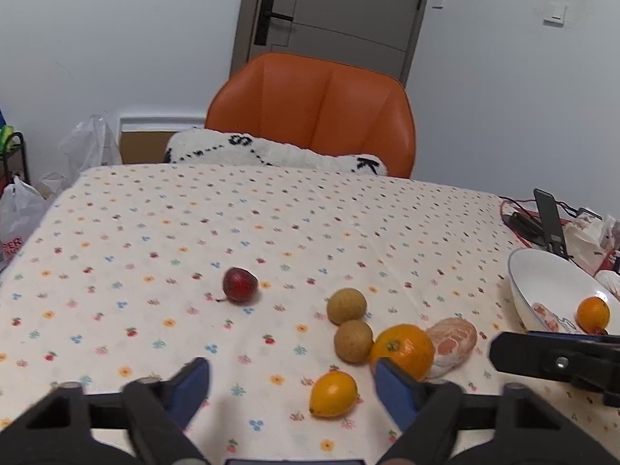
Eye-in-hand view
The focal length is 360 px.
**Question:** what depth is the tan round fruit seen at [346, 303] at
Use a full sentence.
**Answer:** The distance between the lens and the tan round fruit seen at [346, 303] is 9.5in.

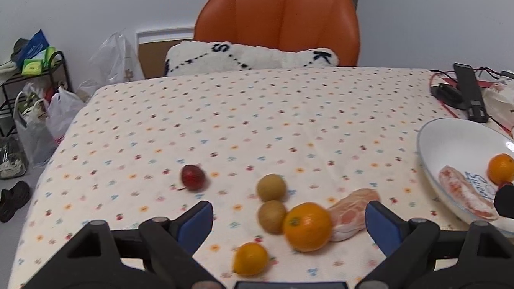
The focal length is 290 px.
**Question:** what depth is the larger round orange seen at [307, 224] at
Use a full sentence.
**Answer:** The distance between the lens and the larger round orange seen at [307, 224] is 8.1in.

